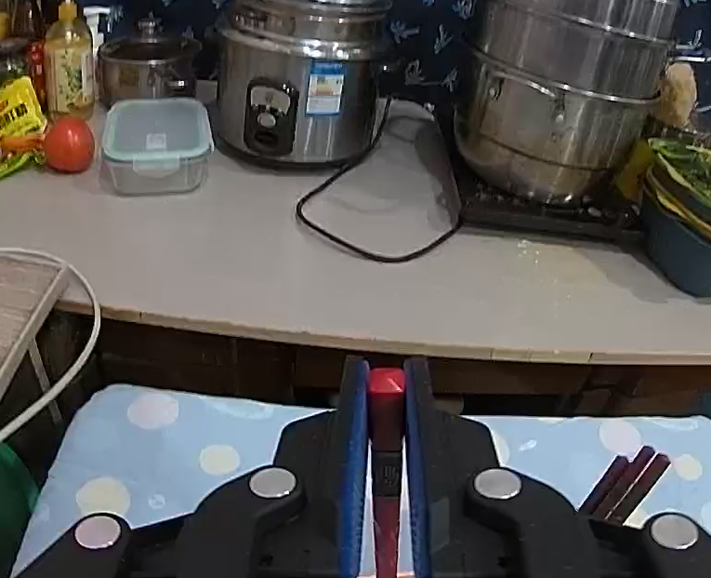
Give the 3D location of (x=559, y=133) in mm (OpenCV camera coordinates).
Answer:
(254, -190, 659)

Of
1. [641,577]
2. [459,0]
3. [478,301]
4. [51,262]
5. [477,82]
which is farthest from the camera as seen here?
[459,0]

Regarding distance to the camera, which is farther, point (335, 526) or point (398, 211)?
point (398, 211)

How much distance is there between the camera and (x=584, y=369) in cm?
78.2

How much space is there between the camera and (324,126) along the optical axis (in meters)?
0.757

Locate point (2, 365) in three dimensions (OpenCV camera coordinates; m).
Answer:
(-0.305, 0.074, 0.425)

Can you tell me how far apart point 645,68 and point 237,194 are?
55.8cm

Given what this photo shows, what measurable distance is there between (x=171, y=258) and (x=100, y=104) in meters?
0.447

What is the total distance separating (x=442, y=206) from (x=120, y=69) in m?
0.569

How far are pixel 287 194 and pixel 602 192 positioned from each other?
1.460 ft

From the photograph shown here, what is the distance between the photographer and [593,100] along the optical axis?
0.616m

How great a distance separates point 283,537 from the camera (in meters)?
0.078

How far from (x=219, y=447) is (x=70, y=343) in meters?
0.348

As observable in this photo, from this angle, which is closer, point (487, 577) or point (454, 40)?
point (487, 577)

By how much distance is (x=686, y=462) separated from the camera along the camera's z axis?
50.5cm

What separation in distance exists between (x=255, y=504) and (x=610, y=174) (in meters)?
0.758

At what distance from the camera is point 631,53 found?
1.933 ft

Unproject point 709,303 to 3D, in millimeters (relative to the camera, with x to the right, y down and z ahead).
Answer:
(489, 33, 685)

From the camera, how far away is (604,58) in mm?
584

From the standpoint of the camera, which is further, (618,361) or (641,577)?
(618,361)

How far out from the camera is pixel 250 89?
0.718m

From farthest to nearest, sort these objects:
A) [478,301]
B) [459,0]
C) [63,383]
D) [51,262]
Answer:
1. [459,0]
2. [478,301]
3. [51,262]
4. [63,383]

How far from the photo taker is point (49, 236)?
0.616 metres
